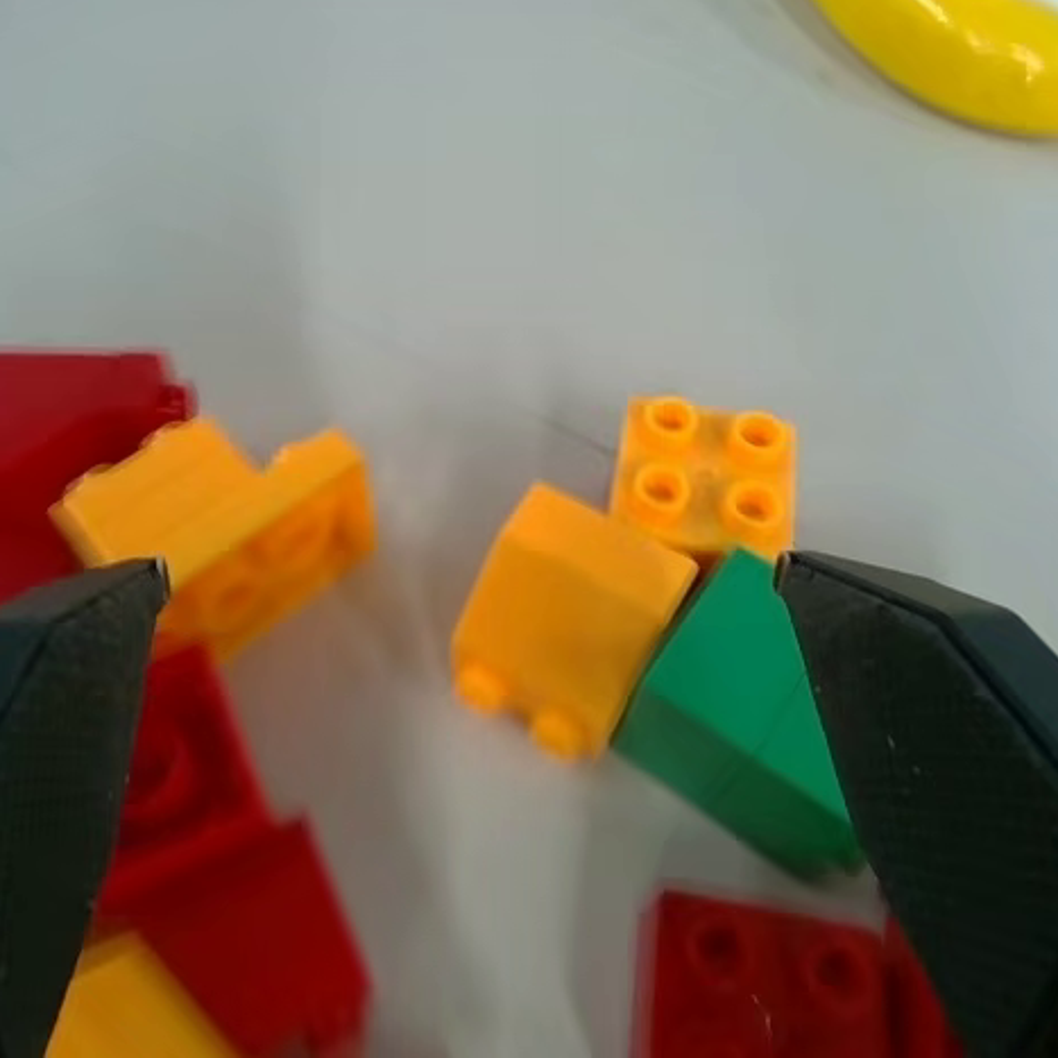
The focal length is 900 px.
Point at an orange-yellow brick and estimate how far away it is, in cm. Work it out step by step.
Pixel: (562, 612)
Opposite edges: (476, 578), (642, 666)
Apparent size = sqrt((642 - 476)^2 + (666 - 578)^2) = 188 px
Actual size: about 2.7 cm
Depth = focal length * actual size / apparent size = 900 * 2.7 / 188 = 12.9 cm
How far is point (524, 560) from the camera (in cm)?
13.3
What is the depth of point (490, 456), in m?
0.18
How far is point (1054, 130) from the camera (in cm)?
24.1
